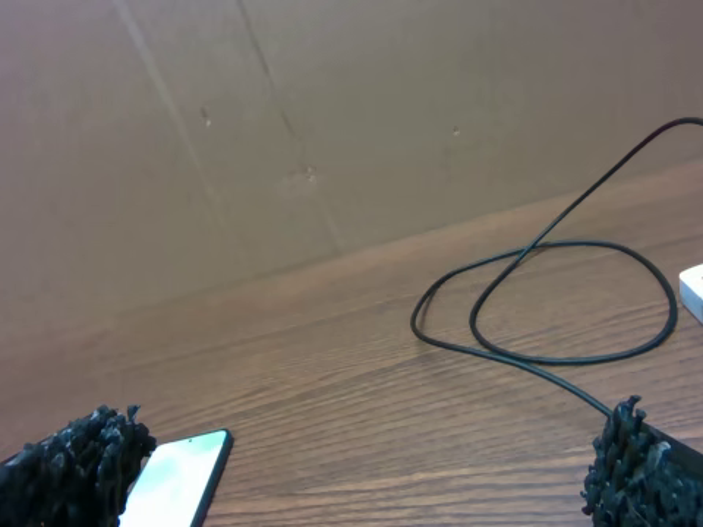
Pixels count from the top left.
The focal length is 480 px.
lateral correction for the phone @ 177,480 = left
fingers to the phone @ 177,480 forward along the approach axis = 19.0 cm
